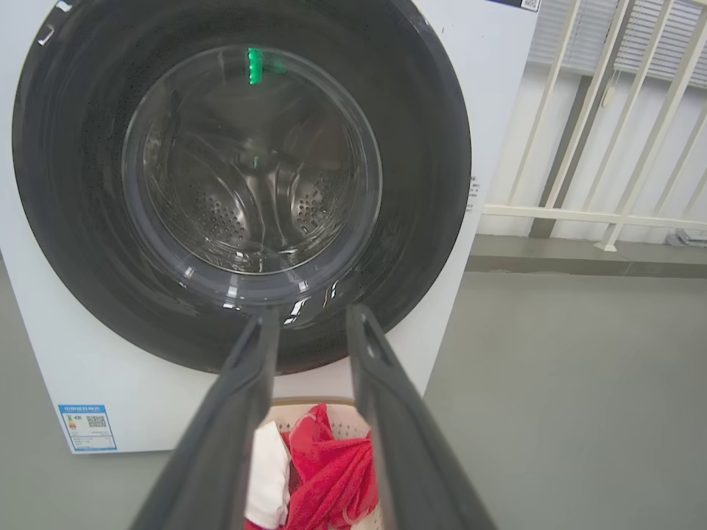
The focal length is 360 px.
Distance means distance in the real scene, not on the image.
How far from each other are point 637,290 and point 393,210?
5.387 feet

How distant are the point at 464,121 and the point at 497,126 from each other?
2.01 inches

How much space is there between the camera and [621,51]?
131.2cm

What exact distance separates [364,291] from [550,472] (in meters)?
0.553

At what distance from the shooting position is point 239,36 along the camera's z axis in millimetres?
351

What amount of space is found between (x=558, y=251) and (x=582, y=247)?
129mm

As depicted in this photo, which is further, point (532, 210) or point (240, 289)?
point (532, 210)

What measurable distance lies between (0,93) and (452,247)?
50.4 cm

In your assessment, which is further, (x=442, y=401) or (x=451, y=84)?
(x=442, y=401)

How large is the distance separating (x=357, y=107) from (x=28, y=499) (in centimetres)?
67.1

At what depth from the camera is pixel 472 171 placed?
444 millimetres

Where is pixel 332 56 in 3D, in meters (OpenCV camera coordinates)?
(-0.022, -0.216, 0.377)

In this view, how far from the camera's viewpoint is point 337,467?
45.2 cm

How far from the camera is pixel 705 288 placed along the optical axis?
1591 millimetres

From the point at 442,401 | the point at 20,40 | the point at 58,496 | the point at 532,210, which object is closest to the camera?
the point at 20,40

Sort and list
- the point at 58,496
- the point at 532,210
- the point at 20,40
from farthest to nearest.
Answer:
1. the point at 532,210
2. the point at 58,496
3. the point at 20,40

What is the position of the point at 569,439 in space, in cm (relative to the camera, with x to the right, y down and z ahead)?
(46.5, 37.8, 79.1)

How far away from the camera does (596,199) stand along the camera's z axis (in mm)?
1498

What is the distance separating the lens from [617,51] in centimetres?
131.2

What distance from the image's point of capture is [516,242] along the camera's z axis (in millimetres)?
1582

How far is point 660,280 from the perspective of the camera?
5.355 feet

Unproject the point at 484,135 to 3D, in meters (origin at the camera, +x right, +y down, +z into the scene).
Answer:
(0.147, -0.145, 0.424)
